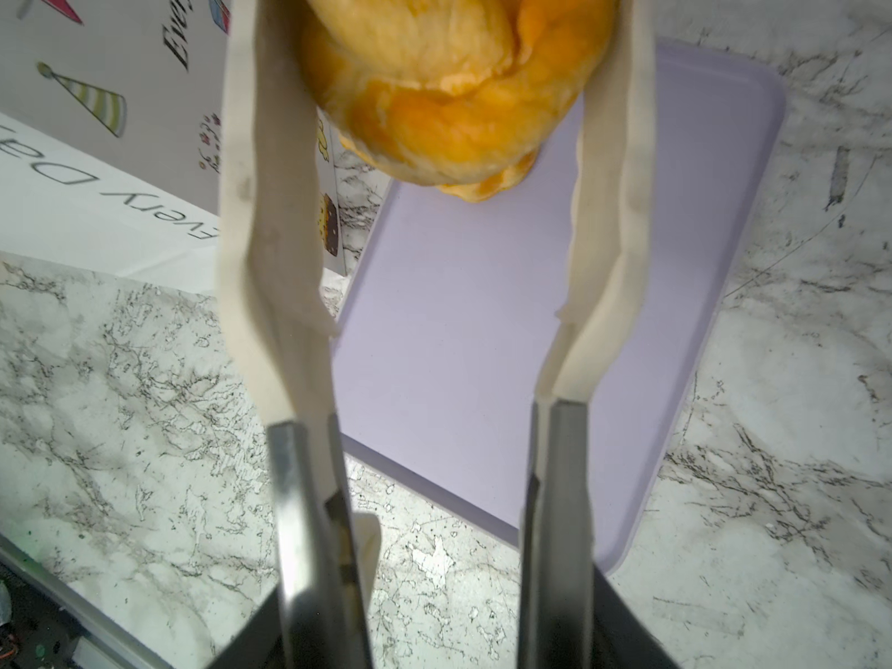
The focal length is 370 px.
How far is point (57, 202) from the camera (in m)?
0.17
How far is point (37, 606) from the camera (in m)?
0.35
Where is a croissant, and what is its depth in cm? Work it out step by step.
Location: (445, 85)
Edge pixels: (315, 100), (574, 100)
Size in the image = 574 − 315 = 259 px
True size ≈ 5.6 cm
Depth = focal length × true size / size in the image = 370 × 5.6 / 259 = 8.0 cm
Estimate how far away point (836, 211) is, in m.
0.27
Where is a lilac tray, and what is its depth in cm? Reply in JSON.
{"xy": [456, 298], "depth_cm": 30.9}
